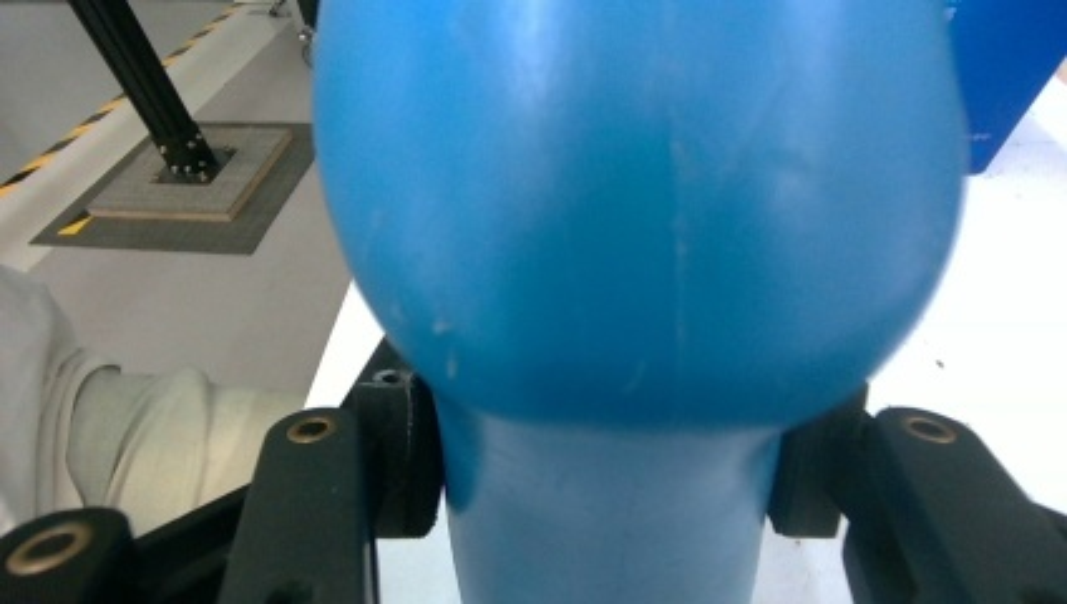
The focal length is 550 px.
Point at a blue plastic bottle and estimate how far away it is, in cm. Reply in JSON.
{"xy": [642, 182], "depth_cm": 4.4}
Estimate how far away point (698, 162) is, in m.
0.043
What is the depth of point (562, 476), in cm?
6.3
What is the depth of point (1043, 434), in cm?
22.5
